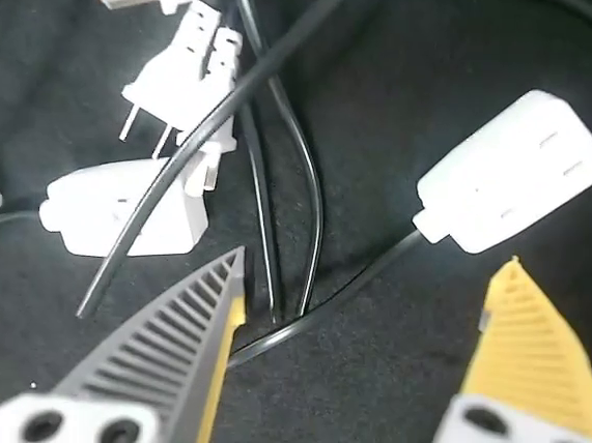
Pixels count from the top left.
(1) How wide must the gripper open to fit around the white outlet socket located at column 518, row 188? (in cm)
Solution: 3.3 centimeters
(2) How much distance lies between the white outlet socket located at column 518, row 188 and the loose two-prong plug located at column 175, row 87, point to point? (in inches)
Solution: 4.3 inches
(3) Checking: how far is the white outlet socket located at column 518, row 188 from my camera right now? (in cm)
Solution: 14.3 centimeters
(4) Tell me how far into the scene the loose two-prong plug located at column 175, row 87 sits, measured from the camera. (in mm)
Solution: 148 millimeters
